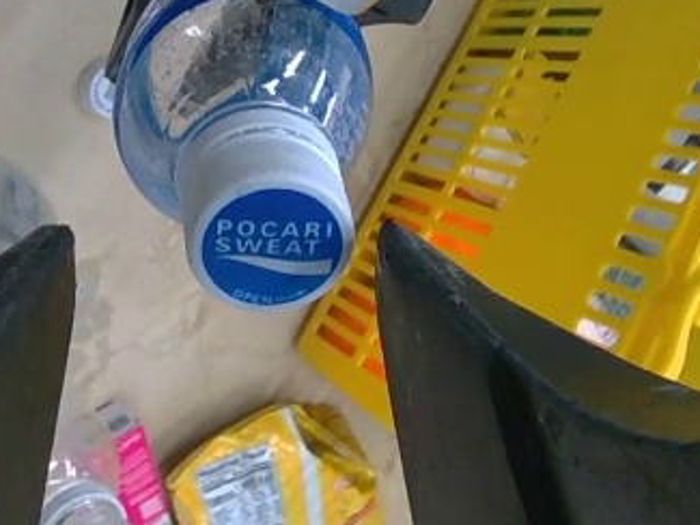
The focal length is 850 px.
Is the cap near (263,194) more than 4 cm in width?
No
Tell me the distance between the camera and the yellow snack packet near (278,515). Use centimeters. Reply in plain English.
The camera is 54.6 cm from the yellow snack packet near (278,515).
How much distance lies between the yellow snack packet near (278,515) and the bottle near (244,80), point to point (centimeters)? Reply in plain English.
Straight line: 45.7 cm.
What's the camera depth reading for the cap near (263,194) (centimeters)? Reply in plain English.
Approximately 14.2 cm.
